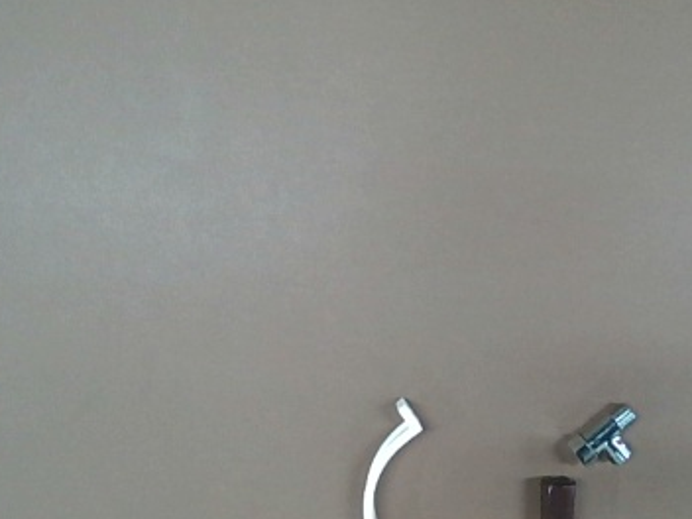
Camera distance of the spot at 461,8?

619 mm

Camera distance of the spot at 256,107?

633 mm

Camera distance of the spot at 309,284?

629 mm

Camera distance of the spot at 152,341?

641 mm

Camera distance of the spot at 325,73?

628 mm

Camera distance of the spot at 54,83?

648 mm

